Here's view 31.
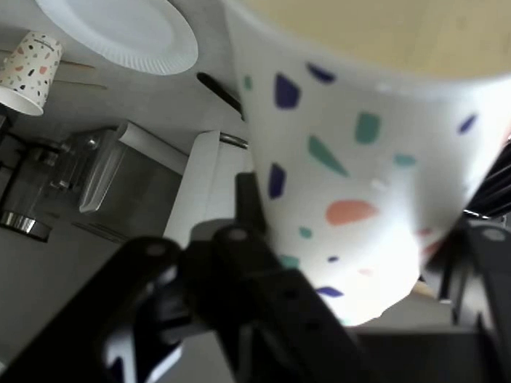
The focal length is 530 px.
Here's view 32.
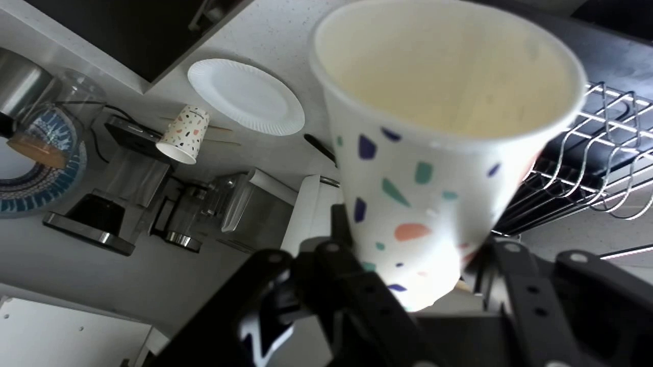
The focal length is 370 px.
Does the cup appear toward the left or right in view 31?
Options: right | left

left

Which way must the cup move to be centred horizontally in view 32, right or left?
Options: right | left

right

